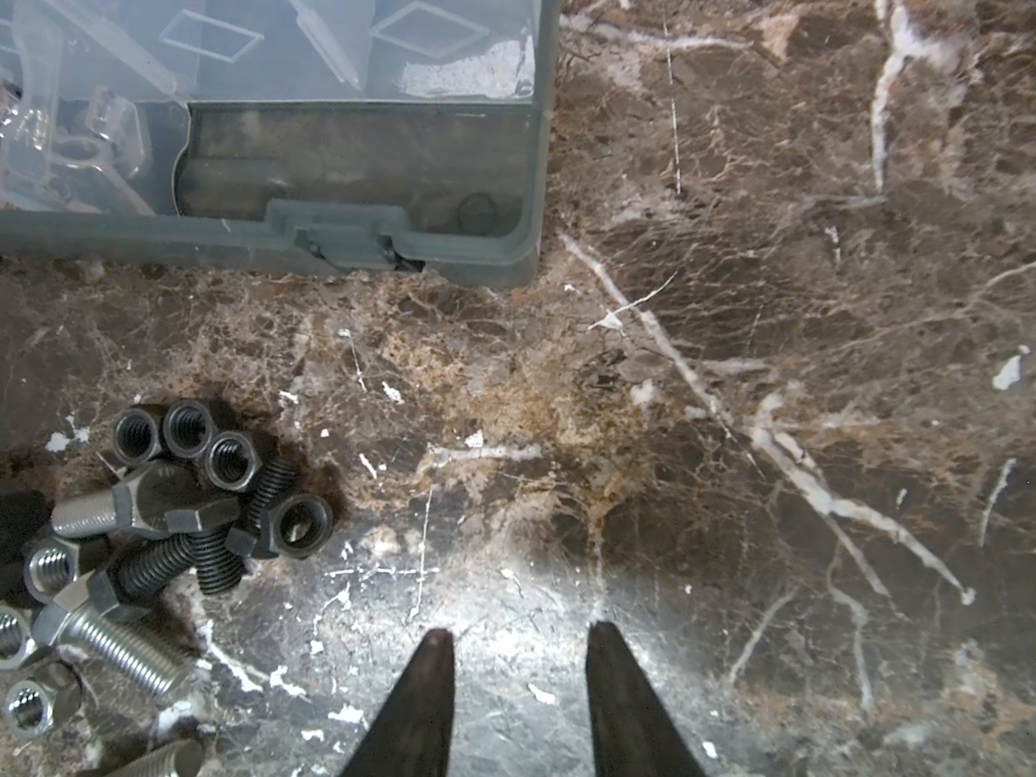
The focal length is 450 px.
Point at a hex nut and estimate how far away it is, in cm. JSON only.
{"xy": [44, 698], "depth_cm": 17.2}
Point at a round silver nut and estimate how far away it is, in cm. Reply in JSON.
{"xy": [4, 634], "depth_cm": 17.5}
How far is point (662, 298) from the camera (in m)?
0.157
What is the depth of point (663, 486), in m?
0.155
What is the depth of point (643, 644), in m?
0.154
